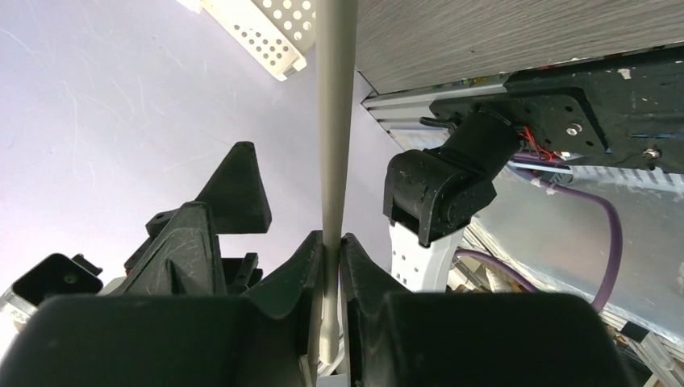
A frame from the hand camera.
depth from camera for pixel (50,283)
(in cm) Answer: It's roughly 23 centimetres from the lens.
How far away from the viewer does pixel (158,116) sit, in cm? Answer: The camera is 54 centimetres from pixel (158,116).
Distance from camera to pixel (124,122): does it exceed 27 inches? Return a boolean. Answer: false
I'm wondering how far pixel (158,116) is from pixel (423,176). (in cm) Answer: approx 43 centimetres
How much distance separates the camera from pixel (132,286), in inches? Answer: Looks like 7 inches.
